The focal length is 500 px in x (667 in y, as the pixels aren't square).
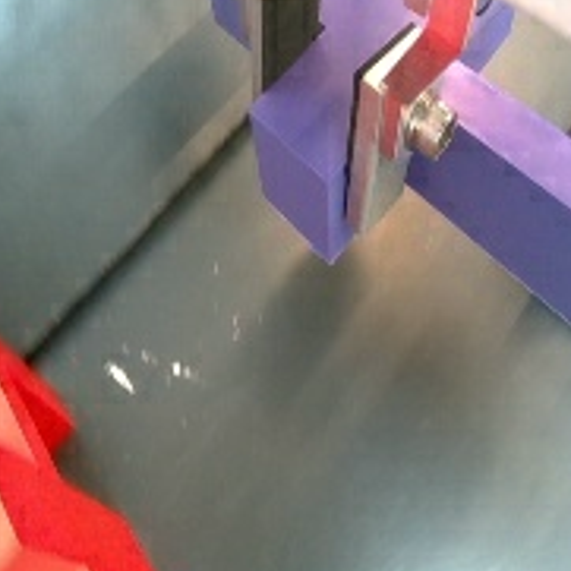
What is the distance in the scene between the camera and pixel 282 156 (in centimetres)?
14.7

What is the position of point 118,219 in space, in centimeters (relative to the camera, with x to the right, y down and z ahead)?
(-8.7, -2.6, 25.6)

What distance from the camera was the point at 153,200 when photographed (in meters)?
0.263

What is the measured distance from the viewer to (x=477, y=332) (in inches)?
8.91

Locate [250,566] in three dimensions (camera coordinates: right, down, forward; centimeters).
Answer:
(-1.4, 8.4, 20.2)

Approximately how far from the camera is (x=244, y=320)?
9.56 inches

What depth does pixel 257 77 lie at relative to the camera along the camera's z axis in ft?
0.496

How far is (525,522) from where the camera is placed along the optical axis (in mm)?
195

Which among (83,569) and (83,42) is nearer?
(83,569)

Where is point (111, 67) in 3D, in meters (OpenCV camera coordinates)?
(-0.089, -0.084, 0.250)

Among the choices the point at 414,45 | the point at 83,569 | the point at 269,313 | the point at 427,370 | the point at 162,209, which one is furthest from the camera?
the point at 162,209

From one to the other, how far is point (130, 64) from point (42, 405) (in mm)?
133

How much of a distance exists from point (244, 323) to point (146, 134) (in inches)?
3.67

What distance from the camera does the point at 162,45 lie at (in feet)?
0.854

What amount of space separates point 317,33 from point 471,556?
0.157m

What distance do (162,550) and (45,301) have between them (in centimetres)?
10.8

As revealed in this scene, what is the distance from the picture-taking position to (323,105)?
14.6 centimetres

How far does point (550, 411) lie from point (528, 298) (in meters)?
0.041

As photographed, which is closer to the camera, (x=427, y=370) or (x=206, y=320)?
(x=427, y=370)

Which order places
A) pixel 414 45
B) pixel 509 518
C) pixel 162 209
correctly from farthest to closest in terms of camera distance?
pixel 162 209, pixel 509 518, pixel 414 45

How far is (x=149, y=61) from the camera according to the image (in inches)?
10.17

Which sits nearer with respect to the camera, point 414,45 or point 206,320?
point 414,45

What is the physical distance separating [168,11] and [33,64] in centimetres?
7.1
